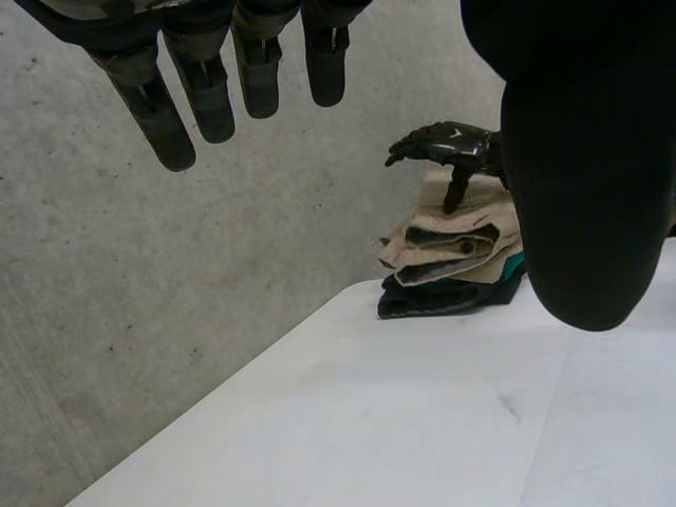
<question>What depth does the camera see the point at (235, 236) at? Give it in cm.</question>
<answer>80.4 cm</answer>
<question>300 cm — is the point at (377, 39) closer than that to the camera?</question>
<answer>yes</answer>
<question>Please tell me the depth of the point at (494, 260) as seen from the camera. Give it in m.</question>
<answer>0.607 m</answer>
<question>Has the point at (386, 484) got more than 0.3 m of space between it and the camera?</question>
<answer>yes</answer>
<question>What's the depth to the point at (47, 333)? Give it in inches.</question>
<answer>22.0 in</answer>
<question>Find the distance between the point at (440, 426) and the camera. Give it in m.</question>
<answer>0.415 m</answer>
